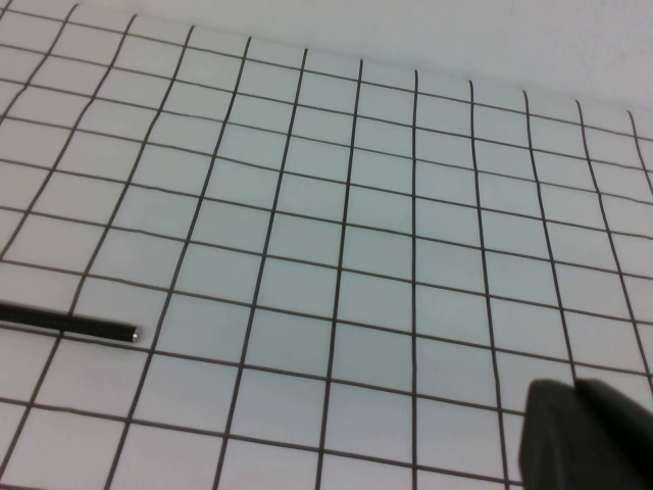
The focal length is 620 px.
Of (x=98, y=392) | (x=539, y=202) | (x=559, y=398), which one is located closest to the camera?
(x=559, y=398)

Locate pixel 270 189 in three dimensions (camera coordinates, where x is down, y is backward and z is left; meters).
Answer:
(-0.054, -0.484, 0.042)

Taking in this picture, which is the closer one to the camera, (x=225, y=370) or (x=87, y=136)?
(x=225, y=370)

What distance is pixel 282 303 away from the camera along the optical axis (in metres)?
0.419

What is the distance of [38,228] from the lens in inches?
16.71

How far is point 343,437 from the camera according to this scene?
14.49 inches

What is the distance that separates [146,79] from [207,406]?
0.311m

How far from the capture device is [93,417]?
35.0 centimetres

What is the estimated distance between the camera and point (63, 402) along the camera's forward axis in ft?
1.154

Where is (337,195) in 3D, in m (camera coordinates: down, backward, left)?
(-0.050, -0.492, -0.010)

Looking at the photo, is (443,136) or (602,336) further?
(443,136)

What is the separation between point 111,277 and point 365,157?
23.2 cm

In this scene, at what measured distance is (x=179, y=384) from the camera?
37.0cm

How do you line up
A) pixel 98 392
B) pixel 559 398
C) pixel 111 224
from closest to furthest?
pixel 559 398 → pixel 98 392 → pixel 111 224

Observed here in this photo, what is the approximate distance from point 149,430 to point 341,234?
198 millimetres

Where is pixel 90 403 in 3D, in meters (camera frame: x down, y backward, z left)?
(0.082, -0.354, 0.133)

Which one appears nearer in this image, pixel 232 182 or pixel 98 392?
pixel 98 392

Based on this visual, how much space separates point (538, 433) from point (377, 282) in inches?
13.27

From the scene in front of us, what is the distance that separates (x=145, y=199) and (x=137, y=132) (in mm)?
74

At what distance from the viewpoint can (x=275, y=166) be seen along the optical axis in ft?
1.643

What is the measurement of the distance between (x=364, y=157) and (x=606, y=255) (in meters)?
0.211

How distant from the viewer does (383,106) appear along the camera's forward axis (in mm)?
571

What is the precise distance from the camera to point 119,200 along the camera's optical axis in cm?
45.2
